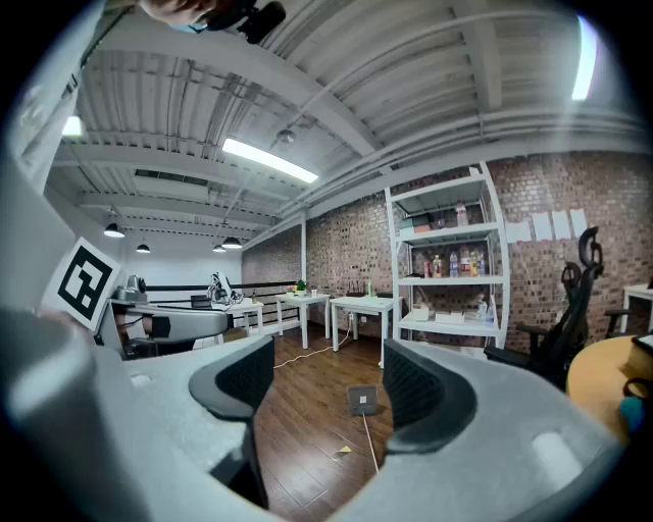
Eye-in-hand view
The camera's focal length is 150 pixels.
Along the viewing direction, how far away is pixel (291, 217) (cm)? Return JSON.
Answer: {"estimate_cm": 353.5}
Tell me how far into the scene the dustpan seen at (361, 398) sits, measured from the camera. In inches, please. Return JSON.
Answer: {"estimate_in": 36.4}
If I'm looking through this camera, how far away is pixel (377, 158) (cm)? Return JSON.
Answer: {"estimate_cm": 182.7}
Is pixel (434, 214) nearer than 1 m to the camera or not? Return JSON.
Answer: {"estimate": false}
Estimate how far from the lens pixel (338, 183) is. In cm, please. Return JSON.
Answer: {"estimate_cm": 232.3}
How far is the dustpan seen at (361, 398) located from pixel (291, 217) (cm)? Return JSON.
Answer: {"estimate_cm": 352.3}
